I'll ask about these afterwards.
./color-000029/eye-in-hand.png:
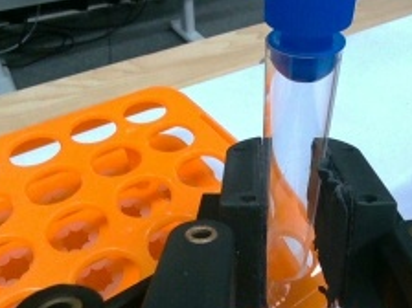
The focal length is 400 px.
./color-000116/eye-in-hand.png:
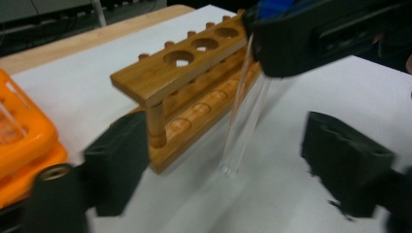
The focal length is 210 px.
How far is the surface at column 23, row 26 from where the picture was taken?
1618 mm
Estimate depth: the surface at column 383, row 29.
71 mm
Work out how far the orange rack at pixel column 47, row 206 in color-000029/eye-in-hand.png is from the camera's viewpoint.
136 mm
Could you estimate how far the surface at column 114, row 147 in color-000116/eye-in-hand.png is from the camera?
69 mm
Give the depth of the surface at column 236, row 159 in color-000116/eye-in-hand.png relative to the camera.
128 mm
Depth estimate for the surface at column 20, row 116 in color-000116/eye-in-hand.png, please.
153 mm
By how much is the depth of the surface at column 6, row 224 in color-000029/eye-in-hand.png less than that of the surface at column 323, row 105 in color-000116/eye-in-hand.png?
126 mm
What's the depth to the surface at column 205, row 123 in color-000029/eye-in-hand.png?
166 mm
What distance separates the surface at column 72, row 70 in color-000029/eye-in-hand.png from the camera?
1598 mm
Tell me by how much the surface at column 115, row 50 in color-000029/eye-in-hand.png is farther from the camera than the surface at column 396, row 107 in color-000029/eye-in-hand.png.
1467 mm
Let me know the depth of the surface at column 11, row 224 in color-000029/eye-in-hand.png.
131 mm
